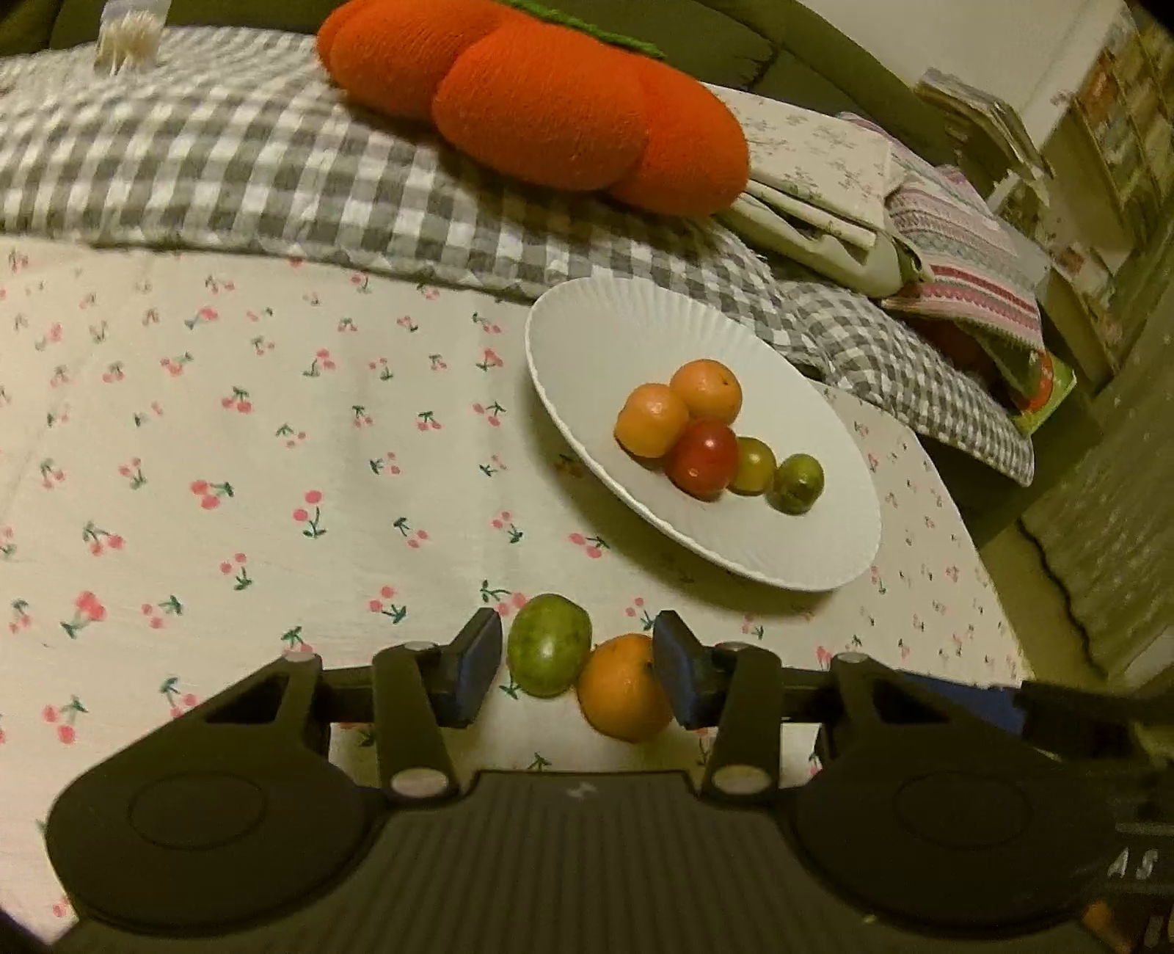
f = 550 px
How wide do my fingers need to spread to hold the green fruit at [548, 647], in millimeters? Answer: 26
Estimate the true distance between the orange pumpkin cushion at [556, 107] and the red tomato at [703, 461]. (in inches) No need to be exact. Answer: 8
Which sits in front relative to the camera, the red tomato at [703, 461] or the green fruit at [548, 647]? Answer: green fruit
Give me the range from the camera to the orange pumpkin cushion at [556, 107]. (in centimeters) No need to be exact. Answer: 25
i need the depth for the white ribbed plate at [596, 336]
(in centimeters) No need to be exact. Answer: 28
